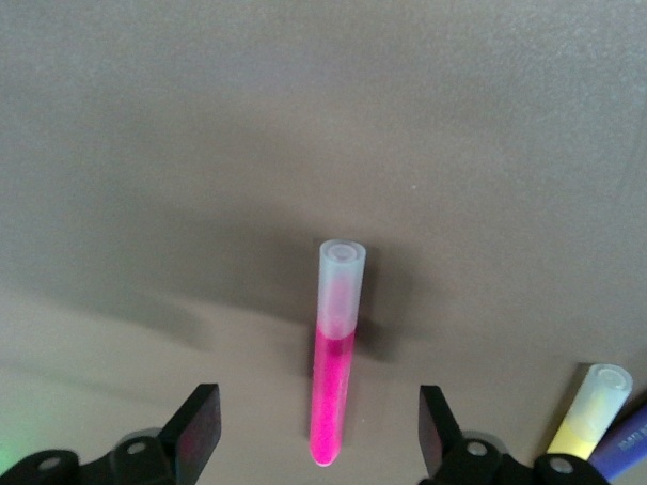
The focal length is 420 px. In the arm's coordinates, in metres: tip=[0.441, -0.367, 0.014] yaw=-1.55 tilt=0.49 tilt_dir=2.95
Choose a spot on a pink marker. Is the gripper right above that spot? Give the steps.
Pink marker: at (333, 374)
Spot straight below the gripper: (323, 389)
Offset right in the picture ≈ 0.005 m
Offset up in the picture ≈ 0.009 m
Picture right, in the arm's axes = (cos(yaw), sin(yaw)) = (cos(-1.55), sin(-1.55)) = (0.021, -1.000)
Picture up, in the arm's axes = (-sin(yaw), cos(yaw)) = (1.000, 0.021)
Move = offset right * picture right + offset up * picture up = 0.005 * (0.021, -1.000) + 0.009 * (1.000, 0.021) = (0.009, -0.005) m
New position = tip + move = (0.441, -0.367) + (0.009, -0.005) = (0.450, -0.372) m
Distance to move = sqrt(0.009^2 + (-0.005)^2) = 0.010 m
Lined up (within 0.02 m)? 0.010 < 0.02, so yes
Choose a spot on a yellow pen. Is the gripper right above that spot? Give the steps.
Yellow pen: at (590, 411)
Spot straight below the gripper: (323, 389)
Offset right in the picture ≈ 0.111 m
Offset up in the picture ≈ -0.004 m
Picture right, in the arm's axes = (cos(yaw), sin(yaw)) = (cos(-1.55), sin(-1.55)) = (0.021, -1.000)
Picture up, in the arm's axes = (-sin(yaw), cos(yaw)) = (1.000, 0.021)
Move = offset right * picture right + offset up * picture up = 0.111 * (0.021, -1.000) + (-0.004) * (1.000, 0.021) = (-0.002, -0.111) m
New position = tip + move = (0.441, -0.367) + (-0.002, -0.111) = (0.439, -0.478) m
Distance to move = sqrt((-0.002)^2 + (-0.111)^2) = 0.111 m
Lined up (within 0.02 m)? 0.111 >= 0.02, so no
